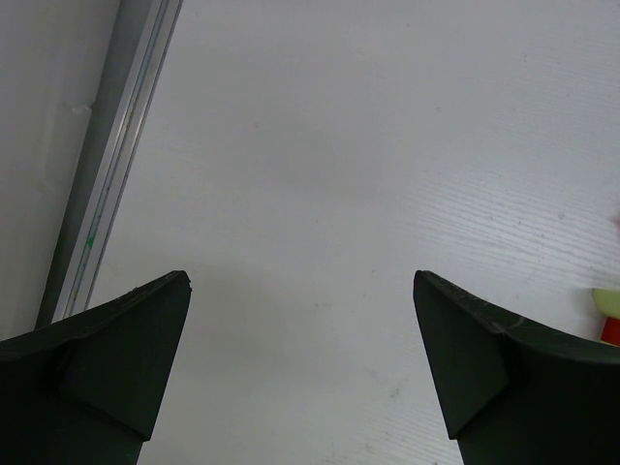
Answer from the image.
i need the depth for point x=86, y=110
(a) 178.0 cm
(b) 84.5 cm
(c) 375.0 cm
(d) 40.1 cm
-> (d)
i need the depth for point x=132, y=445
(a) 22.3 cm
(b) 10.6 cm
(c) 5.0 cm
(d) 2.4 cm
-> (b)
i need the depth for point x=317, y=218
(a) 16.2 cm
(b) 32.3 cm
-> (b)
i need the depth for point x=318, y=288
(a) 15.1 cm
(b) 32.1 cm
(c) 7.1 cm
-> (b)
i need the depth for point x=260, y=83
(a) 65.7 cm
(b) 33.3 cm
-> (b)
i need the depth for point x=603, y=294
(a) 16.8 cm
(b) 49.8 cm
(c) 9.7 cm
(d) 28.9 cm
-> (d)
